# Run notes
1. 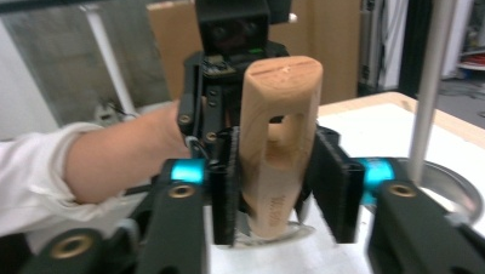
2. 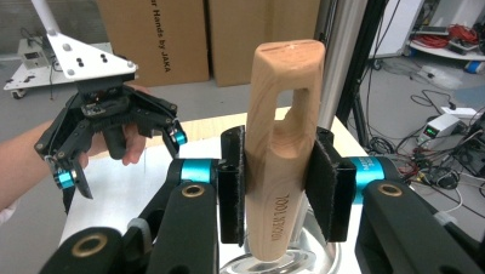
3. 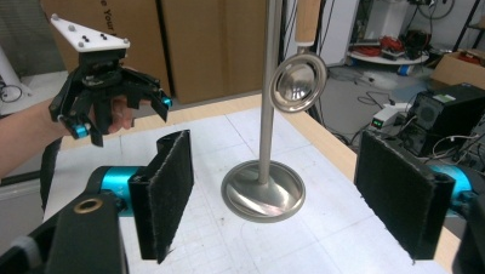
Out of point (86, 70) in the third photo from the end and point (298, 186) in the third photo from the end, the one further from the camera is point (86, 70) in the third photo from the end.
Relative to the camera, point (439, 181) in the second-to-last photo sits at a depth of 1278 mm.
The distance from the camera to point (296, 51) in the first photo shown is 1820 mm.
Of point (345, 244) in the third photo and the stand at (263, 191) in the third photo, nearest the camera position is point (345, 244) in the third photo.
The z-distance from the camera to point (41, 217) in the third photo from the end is 308 mm.
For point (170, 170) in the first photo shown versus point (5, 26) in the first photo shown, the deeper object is point (5, 26) in the first photo shown.
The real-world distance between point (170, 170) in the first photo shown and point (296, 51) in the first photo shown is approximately 1884 mm.
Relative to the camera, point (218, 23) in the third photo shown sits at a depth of 1834 mm.
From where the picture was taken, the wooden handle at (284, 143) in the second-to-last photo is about 91 mm away.
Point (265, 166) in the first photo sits 85 mm from the camera.
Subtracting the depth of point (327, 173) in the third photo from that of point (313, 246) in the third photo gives -122 mm.
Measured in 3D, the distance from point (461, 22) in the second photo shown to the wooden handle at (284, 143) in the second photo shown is 3160 mm.
